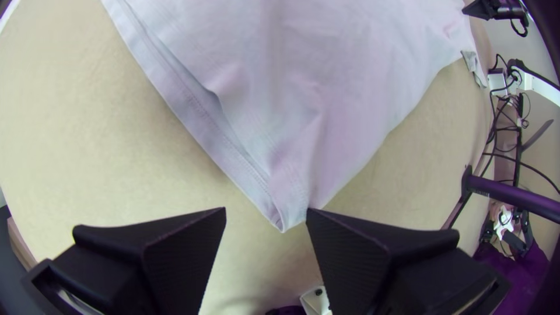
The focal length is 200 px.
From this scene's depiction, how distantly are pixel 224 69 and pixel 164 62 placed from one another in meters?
0.045

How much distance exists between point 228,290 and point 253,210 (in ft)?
0.276

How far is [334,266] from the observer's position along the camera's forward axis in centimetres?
7.2

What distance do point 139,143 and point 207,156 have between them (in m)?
0.052

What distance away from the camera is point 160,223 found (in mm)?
61

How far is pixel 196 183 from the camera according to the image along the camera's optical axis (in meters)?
0.133

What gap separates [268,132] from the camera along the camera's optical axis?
129 mm

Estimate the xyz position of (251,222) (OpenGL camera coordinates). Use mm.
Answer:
(-12, -47, -145)

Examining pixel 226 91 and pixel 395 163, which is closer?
pixel 226 91

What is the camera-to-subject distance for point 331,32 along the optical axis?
0.425 feet

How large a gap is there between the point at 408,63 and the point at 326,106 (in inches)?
4.49

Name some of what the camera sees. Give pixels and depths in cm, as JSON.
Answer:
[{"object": "t-shirt", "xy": [326, 93], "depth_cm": 13.5}]

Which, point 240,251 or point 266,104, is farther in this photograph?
point 240,251

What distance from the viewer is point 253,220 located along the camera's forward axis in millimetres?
145

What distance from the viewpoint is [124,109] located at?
0.376 ft

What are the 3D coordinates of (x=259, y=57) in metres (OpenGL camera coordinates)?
(-0.005, 0.068, -0.122)

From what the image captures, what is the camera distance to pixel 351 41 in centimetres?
13.4
